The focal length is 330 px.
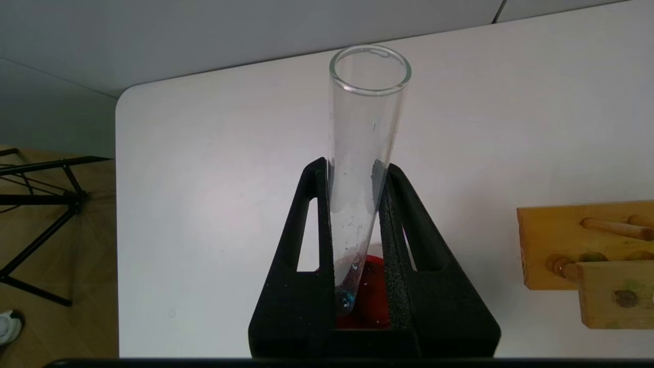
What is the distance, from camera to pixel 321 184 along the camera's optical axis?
11.8 centimetres

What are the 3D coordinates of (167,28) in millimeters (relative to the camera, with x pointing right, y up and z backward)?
(-124, 121, -260)

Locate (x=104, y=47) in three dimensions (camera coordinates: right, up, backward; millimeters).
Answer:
(-187, 115, -279)

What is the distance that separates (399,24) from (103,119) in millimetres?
450

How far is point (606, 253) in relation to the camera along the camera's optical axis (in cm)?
24.1

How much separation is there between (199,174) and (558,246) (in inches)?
12.81

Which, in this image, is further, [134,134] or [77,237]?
[77,237]

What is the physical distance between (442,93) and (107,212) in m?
1.434

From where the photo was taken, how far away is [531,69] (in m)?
0.275

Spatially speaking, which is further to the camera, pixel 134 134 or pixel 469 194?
pixel 134 134

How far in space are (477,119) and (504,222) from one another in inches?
3.50

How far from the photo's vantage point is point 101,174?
133.9 centimetres

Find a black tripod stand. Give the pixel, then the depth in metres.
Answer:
(41, 184), 1.375 metres

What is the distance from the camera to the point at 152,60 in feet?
1.023

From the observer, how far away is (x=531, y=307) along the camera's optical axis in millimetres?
262

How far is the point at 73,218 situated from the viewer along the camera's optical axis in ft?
4.441

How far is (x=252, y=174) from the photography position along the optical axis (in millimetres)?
326

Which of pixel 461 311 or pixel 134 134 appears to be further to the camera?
pixel 134 134
